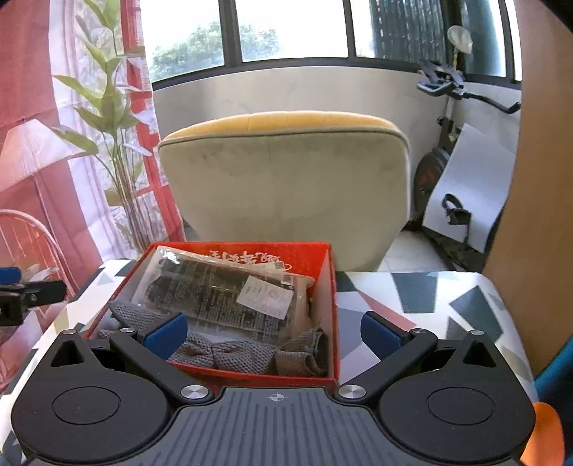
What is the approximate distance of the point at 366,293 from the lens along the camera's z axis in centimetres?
48.2

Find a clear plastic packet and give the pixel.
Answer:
(215,290)

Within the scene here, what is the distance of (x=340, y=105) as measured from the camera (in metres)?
1.376

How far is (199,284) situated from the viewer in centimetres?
37.7

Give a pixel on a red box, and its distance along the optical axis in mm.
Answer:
[331,287], 324 mm

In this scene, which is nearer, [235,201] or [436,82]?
[235,201]

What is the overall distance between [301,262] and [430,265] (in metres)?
1.178

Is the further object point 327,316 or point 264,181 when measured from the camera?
point 264,181

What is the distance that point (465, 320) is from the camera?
383mm

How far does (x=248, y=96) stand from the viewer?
4.535 ft

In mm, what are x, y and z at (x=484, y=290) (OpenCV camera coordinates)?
(446, 84, 432)

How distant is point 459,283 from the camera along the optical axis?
0.460 metres

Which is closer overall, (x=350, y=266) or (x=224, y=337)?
(x=224, y=337)

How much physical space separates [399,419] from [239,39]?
1.855 m

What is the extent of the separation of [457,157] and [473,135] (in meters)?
0.140

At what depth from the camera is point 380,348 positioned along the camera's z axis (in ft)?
0.352

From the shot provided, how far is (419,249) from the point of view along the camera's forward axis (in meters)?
1.393

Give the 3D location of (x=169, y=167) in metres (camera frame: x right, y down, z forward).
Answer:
(-0.175, -0.141, 0.413)

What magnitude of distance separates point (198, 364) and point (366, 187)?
340 millimetres
